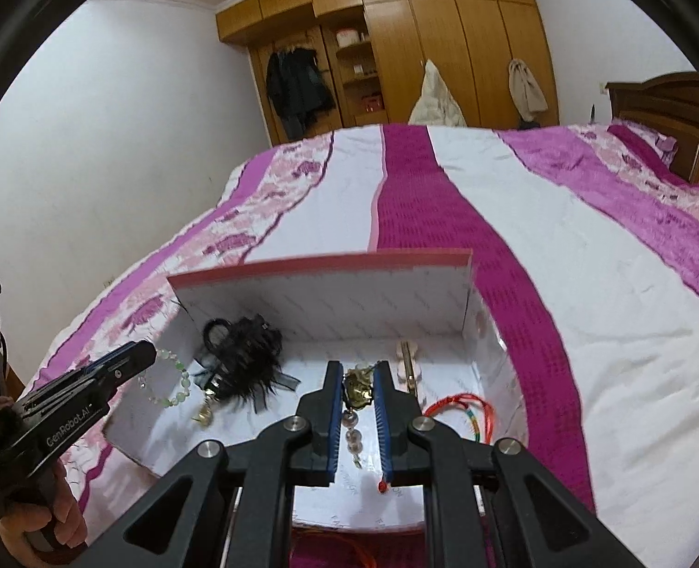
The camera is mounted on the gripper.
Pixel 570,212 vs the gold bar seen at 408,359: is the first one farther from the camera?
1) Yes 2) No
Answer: 1
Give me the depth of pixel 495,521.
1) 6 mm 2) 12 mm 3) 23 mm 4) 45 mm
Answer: 4
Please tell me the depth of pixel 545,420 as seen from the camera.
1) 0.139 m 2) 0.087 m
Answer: 1
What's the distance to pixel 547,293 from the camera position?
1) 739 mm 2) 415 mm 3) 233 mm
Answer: 3
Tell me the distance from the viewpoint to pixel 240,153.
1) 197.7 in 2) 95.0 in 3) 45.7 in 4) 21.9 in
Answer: 2
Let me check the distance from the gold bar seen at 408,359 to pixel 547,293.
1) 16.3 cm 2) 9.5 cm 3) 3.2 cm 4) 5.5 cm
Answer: 1
